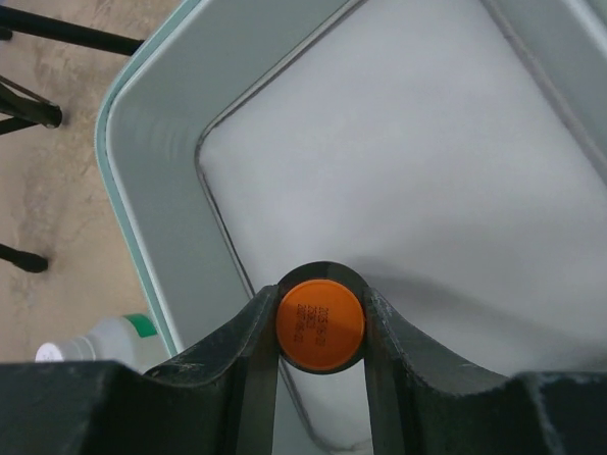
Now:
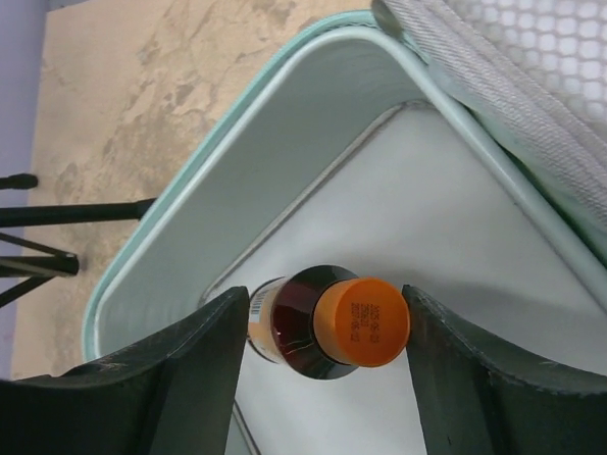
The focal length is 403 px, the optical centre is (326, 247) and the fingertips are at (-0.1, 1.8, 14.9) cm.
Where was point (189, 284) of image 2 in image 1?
[189, 113]
